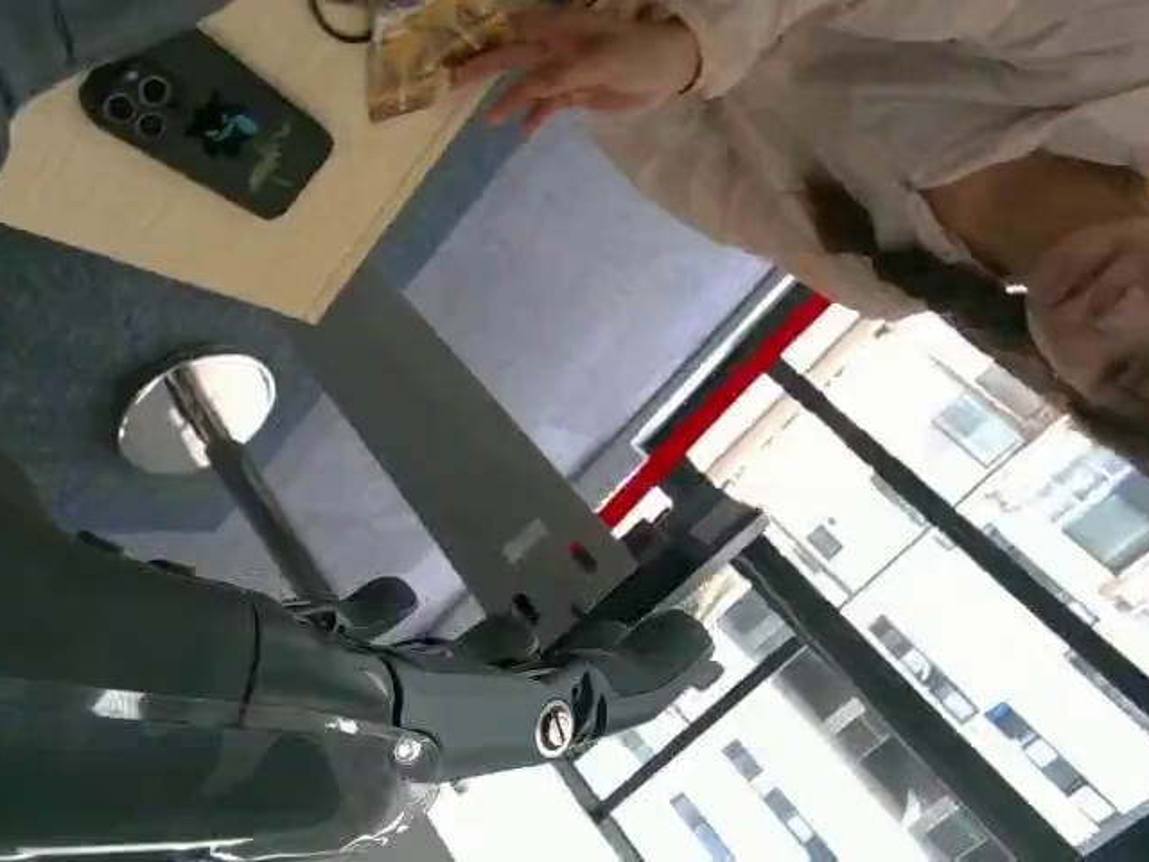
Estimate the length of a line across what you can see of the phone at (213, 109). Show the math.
Physical span: about 7.2 cm
Edge pixels: (172, 166), (244, 67)
Apparent span = sqrt((244 - 172)^2 + (166 - 67)^2) = 122 px
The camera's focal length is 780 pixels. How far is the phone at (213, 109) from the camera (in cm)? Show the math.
Distance = focal length * physical span / apparent span = 780 * 7.2 / 122 = 46.0 cm
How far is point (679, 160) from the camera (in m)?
0.837
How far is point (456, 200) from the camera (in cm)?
171.4
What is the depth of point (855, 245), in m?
0.777
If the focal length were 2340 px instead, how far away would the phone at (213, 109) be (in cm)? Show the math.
Distance = focal length * physical span / apparent span = 2340 * 7.2 / 122 = 138.1 cm
